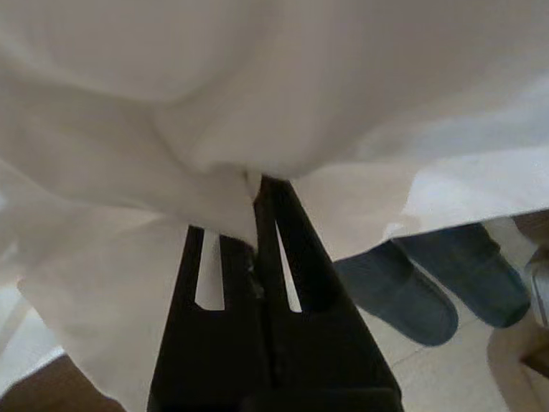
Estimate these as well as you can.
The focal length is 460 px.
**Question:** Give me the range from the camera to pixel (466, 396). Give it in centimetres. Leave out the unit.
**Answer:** 80.1

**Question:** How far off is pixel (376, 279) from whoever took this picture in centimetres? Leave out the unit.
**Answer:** 68.3

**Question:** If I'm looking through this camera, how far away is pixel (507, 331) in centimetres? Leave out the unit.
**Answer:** 79.9

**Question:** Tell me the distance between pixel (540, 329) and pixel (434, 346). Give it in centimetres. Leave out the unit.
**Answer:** 18.3

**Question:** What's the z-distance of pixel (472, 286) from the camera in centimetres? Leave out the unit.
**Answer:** 73.4

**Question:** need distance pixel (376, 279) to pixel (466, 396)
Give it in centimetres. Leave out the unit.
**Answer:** 28.8

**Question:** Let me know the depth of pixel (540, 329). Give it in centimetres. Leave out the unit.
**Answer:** 80.7

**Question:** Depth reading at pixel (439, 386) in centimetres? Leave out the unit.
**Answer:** 79.1

